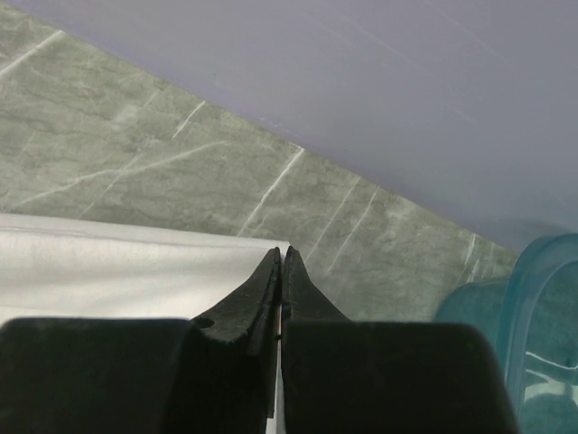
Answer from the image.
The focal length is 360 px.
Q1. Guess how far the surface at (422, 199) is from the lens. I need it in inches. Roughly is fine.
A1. Approximately 10 inches.

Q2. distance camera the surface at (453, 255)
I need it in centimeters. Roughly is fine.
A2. Looks like 27 centimeters.

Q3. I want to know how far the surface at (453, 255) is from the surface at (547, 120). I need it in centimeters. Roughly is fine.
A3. Best guess: 14 centimeters.

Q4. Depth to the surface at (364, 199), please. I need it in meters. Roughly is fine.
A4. Maybe 0.25 meters.

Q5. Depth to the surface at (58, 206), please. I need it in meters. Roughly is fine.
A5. Roughly 0.18 meters.

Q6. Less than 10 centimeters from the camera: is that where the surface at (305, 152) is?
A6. No.

